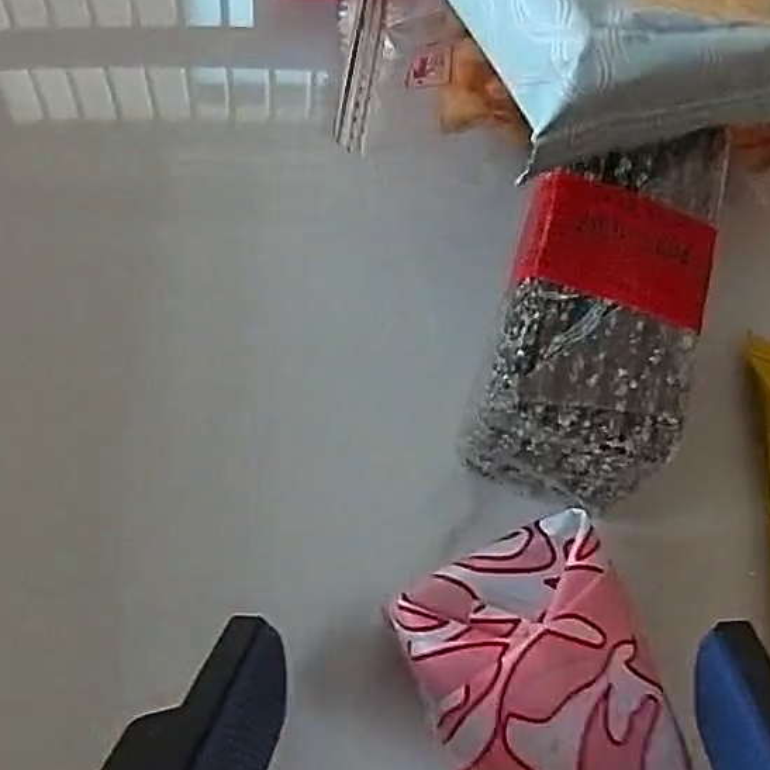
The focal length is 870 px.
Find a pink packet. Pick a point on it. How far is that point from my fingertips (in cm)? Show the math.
Where the fingertips would meet: at (484, 632), depth ≈ 13.1 cm
Pink packet: at (525, 652), depth ≈ 10.9 cm
Forward = object depth - fingertip depth = 10.9 - 13.1 = -2.2 cm
Right of the fingertips ≈ 0.5 cm
Down from the fingertips ≈ -0.3 cm
Distance = √(forward² + right² + down²) = √((-2.2)² + 0.5² + (-0.3)²) = 2.3 cm
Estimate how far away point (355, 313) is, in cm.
14.6
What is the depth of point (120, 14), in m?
0.155
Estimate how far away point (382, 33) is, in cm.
14.8
